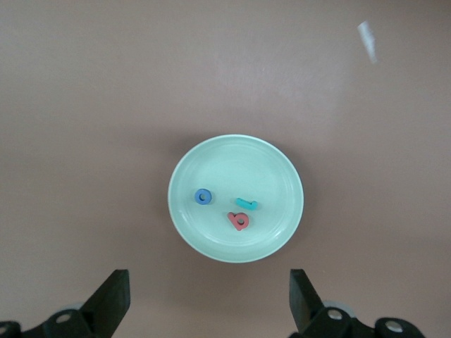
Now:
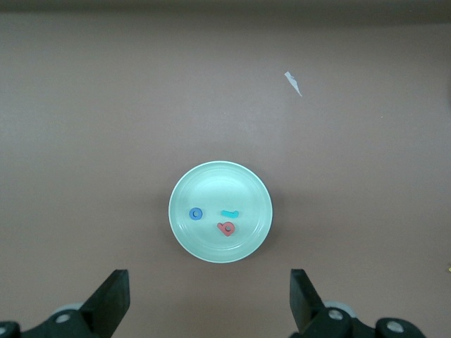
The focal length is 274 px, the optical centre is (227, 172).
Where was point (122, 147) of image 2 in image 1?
[118, 95]
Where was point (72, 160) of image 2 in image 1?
[50, 102]
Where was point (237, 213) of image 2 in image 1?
[255, 204]
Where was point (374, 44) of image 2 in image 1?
out of view
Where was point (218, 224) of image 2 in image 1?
[229, 214]
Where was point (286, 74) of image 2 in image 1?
[361, 25]
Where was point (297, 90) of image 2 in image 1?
[370, 52]
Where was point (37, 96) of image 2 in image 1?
out of view
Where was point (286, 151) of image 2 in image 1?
[335, 136]
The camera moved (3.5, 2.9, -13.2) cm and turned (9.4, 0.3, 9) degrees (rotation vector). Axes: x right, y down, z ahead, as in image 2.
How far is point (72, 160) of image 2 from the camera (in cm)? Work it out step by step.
Match in image 1: (50, 102)
Lens distortion: small
Corrected for the turn = (50, 102) rotated by (-9.4, -0.3, -9) degrees = (46, 176)
Shift in x = 46 − 72 = -26 px
Pixels from centre = 46 − 227 = -181 px
Depth = (focal length × move right − pixels from centre × move ahead) ÷ shift = (274 × 3.5 − (-181) × (-13.2)) ÷ (-26) = (959 − 2389.2) ÷ (-26) = -1430.2 ÷ (-26) = 55.0 cm
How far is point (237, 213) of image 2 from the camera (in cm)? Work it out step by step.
Match in image 1: (255, 204)
Lens distortion: small
Corrected for the turn = (255, 204) rotated by (-9.4, -0.3, -9) degrees = (263, 246)
Shift in y = 246 − 213 = 33 px
Pixels from centre = 246 − 172 = 74 px
Depth = (focal length × move down − pixels from centre × move ahead) ÷ shift = (274 × 2.9 − 74 × (-13.2)) ÷ 33 = (794.6 − (-976.8)) ÷ 33 = 1771.4 ÷ 33 = 53.7 cm
